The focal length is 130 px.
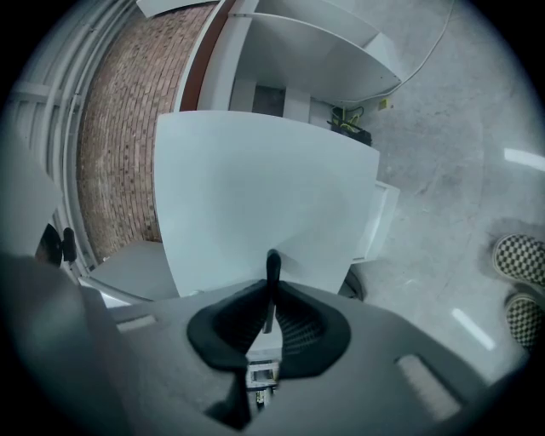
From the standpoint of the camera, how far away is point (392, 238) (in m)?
0.420

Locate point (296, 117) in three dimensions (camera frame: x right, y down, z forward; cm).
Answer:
(13.0, -55.8, 59.7)

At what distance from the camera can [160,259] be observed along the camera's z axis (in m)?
0.614

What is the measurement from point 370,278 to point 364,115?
0.855 metres

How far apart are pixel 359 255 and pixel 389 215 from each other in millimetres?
202

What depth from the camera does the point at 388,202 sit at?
39.3 cm

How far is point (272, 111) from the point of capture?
0.647 meters

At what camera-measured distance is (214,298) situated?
2.78 inches

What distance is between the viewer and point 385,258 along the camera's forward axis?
439mm

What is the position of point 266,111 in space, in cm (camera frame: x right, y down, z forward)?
(-4.0, -64.2, 64.1)

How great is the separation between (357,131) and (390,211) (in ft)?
1.588

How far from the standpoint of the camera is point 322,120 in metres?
0.670

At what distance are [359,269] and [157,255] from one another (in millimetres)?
1166

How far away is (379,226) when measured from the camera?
0.422 metres
